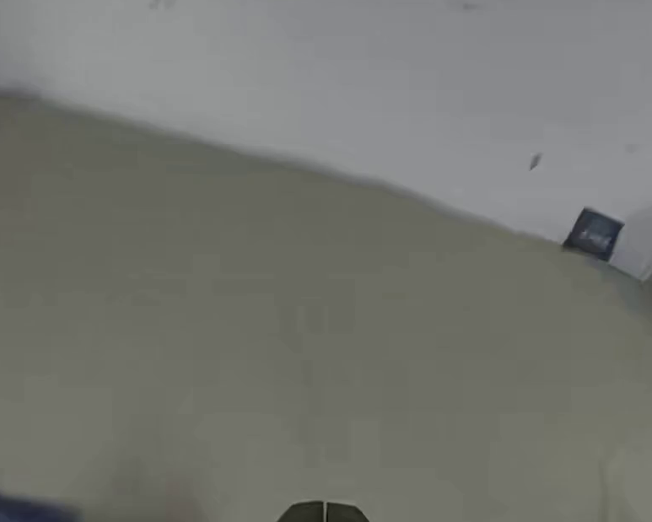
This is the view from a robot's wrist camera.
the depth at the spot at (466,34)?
Roughly 100.4 cm from the viewpoint.

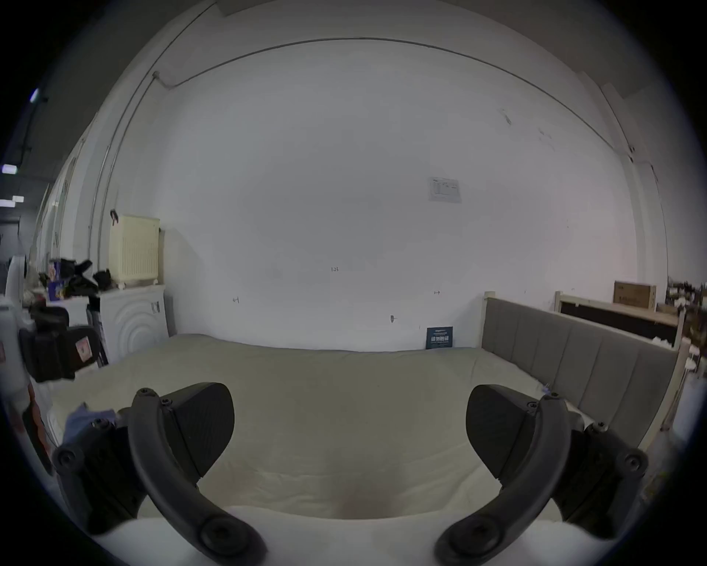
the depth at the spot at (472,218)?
Roughly 115.7 cm from the viewpoint.

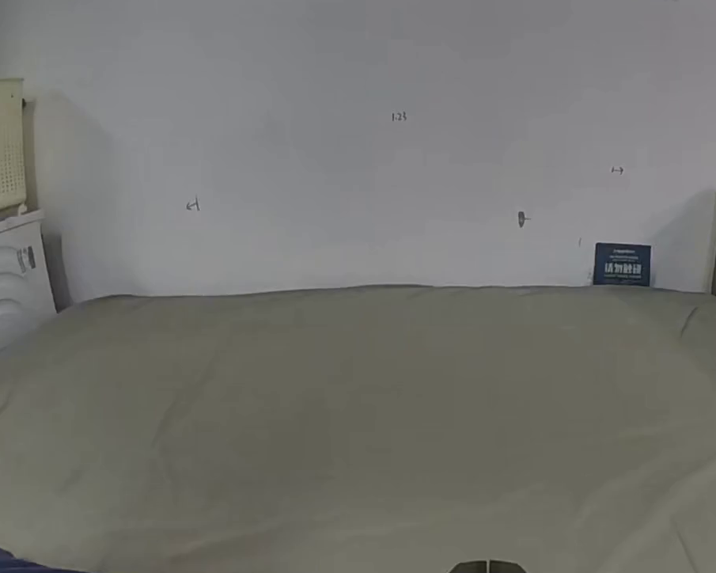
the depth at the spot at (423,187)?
Roughly 123.0 cm from the viewpoint.

